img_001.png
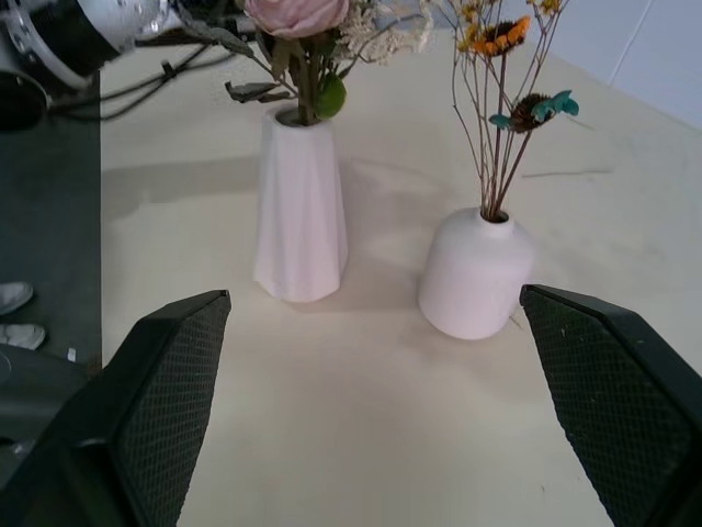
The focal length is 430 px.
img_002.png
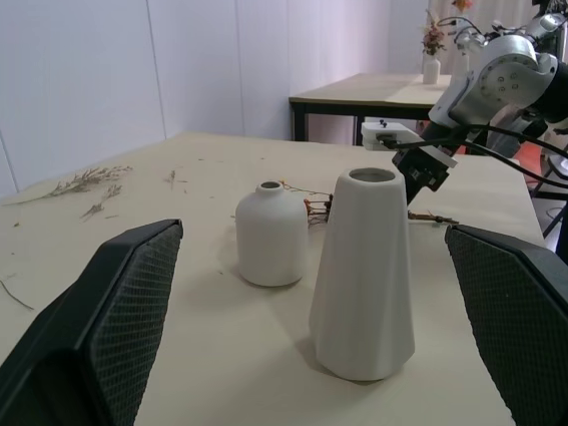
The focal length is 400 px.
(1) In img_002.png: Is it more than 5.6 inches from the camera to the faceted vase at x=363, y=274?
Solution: Yes.
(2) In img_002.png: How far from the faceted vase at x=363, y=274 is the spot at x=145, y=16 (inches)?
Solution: It's about 35 inches.
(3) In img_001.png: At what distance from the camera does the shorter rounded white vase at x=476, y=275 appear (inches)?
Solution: The shorter rounded white vase at x=476, y=275 sits about 12 inches away.
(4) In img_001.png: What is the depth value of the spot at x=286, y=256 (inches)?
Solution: Roughly 13 inches.
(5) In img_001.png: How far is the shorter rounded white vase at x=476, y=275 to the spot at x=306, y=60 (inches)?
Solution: About 7 inches, straight-line.
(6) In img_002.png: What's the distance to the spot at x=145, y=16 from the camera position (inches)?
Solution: It's about 35 inches away.
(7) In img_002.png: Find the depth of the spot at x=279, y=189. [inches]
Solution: Its depth is about 14 inches.
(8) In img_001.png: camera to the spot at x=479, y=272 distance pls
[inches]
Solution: I'd estimate 12 inches.
